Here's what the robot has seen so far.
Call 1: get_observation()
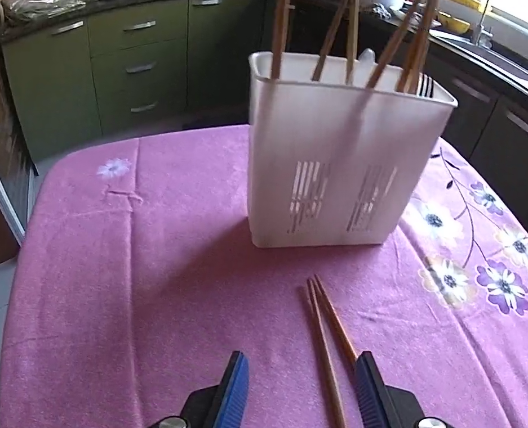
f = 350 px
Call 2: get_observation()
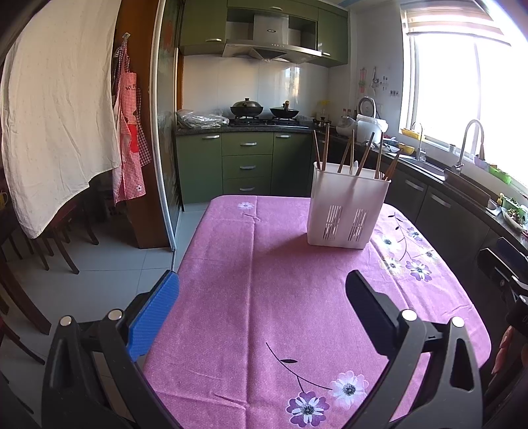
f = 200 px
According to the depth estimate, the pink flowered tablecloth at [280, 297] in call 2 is 292 millimeters from the camera.
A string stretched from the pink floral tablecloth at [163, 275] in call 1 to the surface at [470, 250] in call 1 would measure 313 millimeters.
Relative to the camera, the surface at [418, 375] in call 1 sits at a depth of 224 millimeters.
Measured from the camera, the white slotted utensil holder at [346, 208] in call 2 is 350 millimeters away.
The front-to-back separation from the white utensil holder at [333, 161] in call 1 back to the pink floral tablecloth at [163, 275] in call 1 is 37 millimeters.
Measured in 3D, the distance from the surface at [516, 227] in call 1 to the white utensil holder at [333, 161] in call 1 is 304 millimeters.
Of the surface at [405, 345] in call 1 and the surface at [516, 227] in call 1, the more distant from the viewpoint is the surface at [516, 227] in call 1.
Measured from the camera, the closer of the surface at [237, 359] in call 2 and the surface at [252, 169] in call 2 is the surface at [237, 359] in call 2.
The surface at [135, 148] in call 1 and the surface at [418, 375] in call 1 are 408 millimeters apart.
